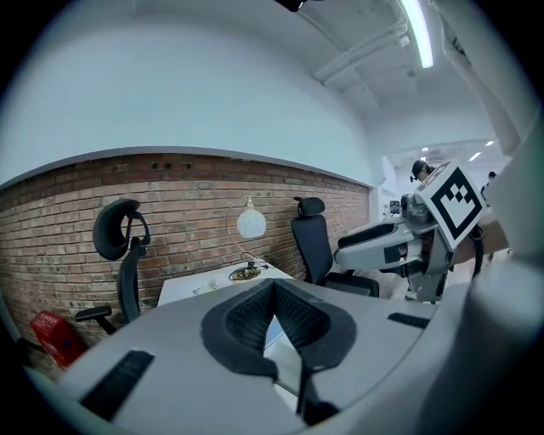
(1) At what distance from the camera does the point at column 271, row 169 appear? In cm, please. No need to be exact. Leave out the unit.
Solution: 94
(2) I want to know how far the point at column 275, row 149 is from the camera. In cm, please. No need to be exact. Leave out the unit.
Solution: 79
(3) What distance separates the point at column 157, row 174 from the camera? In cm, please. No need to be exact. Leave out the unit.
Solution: 53
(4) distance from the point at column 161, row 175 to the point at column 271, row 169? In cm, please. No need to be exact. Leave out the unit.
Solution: 72
